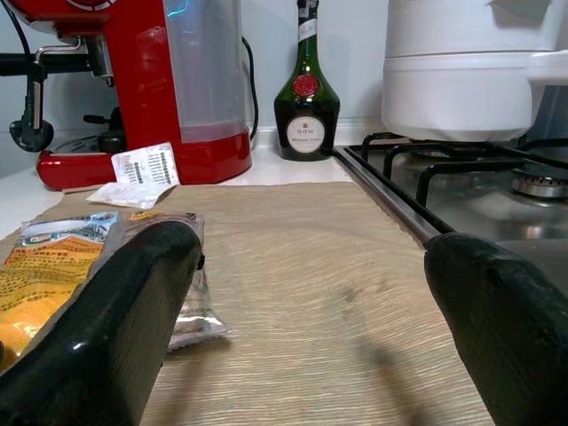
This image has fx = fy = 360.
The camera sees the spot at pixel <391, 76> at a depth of 438 mm.
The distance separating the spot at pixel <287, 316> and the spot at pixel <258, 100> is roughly 473 mm.
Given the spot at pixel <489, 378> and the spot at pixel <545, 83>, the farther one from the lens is the spot at pixel <545, 83>.
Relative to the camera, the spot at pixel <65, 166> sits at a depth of 403 mm.
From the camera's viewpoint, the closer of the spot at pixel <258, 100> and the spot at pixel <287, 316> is the spot at pixel <287, 316>.
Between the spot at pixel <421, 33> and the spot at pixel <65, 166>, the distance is 423 mm.
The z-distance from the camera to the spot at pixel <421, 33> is 390 mm.
